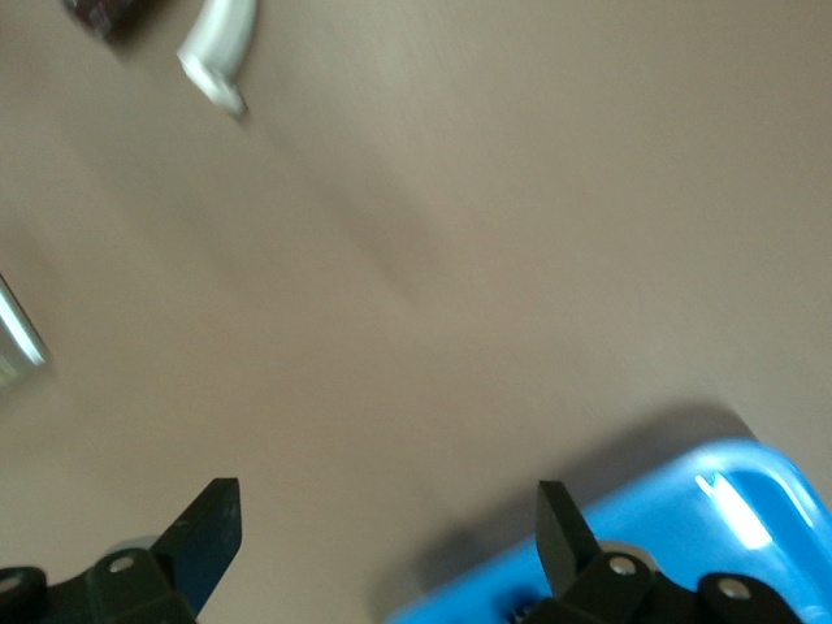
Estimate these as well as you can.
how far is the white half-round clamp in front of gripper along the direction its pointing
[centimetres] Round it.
12
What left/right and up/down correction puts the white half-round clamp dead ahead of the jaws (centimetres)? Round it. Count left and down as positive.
10, -19
